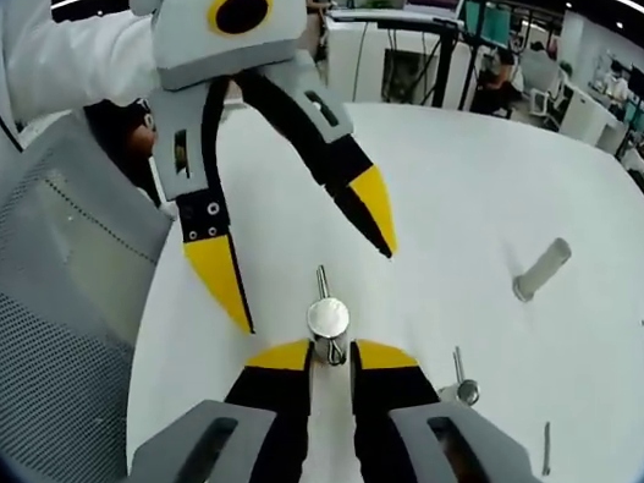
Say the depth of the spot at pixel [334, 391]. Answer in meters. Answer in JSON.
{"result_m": 0.148}
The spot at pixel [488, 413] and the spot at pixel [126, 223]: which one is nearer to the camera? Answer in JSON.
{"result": "spot at pixel [488, 413]"}
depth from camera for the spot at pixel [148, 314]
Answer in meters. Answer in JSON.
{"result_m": 0.178}
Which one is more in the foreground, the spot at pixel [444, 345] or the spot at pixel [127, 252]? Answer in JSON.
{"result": "spot at pixel [444, 345]"}
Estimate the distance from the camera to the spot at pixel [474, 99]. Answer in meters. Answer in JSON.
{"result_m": 1.600}
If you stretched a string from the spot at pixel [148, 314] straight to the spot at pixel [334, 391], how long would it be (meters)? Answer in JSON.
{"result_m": 0.160}
